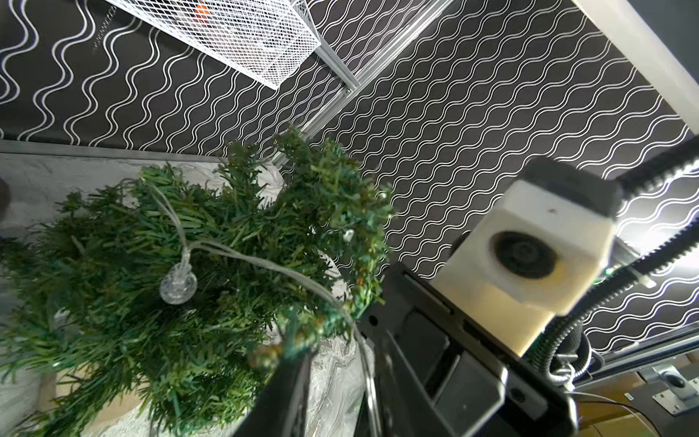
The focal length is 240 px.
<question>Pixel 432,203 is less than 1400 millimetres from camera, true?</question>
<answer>Yes</answer>
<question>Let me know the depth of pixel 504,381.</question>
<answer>Approximately 111 millimetres.</answer>
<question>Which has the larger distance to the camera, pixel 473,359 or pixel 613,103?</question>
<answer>Probably pixel 613,103.</answer>
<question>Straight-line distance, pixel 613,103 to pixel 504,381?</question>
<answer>approx 824 millimetres</answer>
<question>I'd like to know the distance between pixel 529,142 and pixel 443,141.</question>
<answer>roughly 222 millimetres</answer>
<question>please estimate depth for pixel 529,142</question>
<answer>Estimated at 671 millimetres.</answer>
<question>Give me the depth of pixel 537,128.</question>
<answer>Roughly 662 millimetres from the viewpoint.</answer>
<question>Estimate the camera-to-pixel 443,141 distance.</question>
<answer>Roughly 758 millimetres from the viewpoint.</answer>
